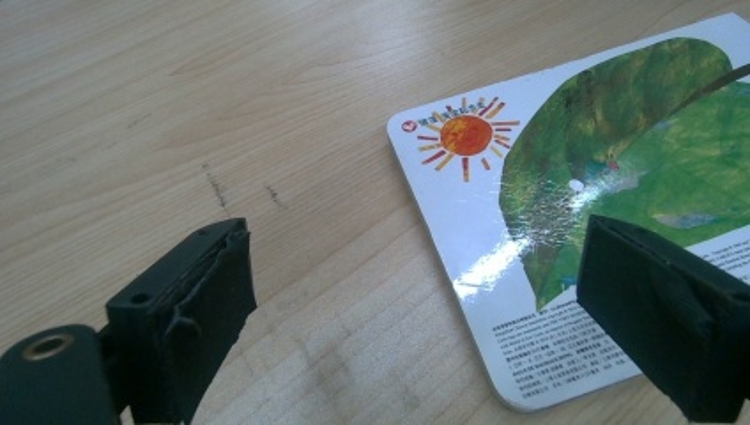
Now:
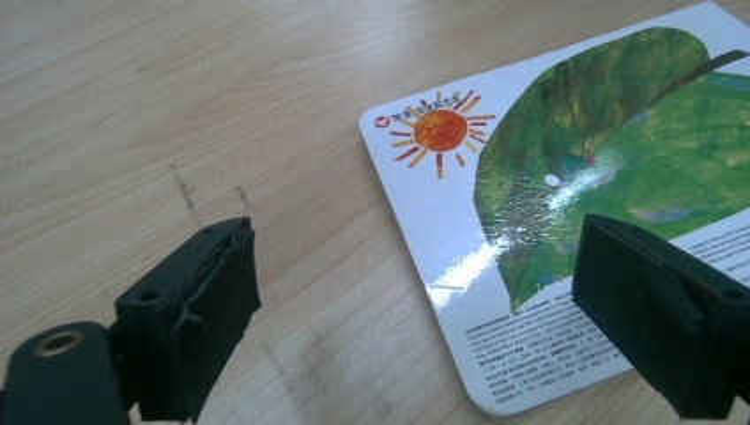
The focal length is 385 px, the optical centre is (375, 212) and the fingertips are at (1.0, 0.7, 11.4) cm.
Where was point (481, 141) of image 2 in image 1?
[506, 146]
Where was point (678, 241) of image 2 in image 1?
[700, 246]
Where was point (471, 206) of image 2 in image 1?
[496, 208]
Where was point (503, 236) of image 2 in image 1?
[527, 238]
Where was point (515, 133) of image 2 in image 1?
[539, 139]
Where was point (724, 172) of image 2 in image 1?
[747, 180]
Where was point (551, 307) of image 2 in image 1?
[575, 307]
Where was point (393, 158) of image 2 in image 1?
[420, 161]
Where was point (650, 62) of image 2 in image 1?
[672, 72]
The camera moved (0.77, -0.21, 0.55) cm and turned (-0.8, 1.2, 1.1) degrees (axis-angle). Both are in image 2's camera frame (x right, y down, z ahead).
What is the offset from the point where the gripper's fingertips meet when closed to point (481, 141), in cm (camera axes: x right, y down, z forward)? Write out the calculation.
Same point in image 1: (506, 146)
Lens distortion: small
Corrected for the turn = (506, 146) rotated by (0.8, -1.2, -1.1) degrees = (496, 139)
Disparity in x = 496 - 481 = 15 px
Pixels from centre = 496 - 375 = 121 px
Depth = (focal length * move right - pixels from centre * move ahead) / disparity = (385 * 0.77 - 121 * 0.55) / 15 = (296.45 - 66.55) / 15 = 229.9 / 15 = 15.3 cm
Right of the camera = (x - centre x) * depth / focal length = (481 - 375) * 15.3 / 385 = 4.2 cm
Down from the camera = (y - centre y) * depth / focal length = (141 - 212) * 15.3 / 385 = -2.8 cm
From the fingertips = (right, down, depth) - fingertips = (4.2, -2.8, 15.3) - (1.0, 0.7, 11.4) = (3.2, -3.5, 3.9) cm
Between the fingers? no
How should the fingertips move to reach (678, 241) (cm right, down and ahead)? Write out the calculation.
Same point in image 1: (700, 246)
Lens distortion: small
Corrected for the turn = (700, 246) rotated by (0.8, -1.2, -1.1) degrees = (687, 234)
Disparity in x = 687 - 678 = 9 px, too small to triangulate
Depth: about 12.7 cm
Right of the camera = (x - centre x) * depth / focal length = (678 - 375) * 12.7 / 385 = 10.0 cm
Down from the camera = (y - centre y) * depth / focal length = (241 - 212) * 12.7 / 385 = 1.0 cm
From the fingertips = (right, down, depth) - fingertips = (10.0, 1.0, 12.7) - (1.0, 0.7, 11.4) = (9.0, 0.3, 1.3) cm
Between the fingers? no
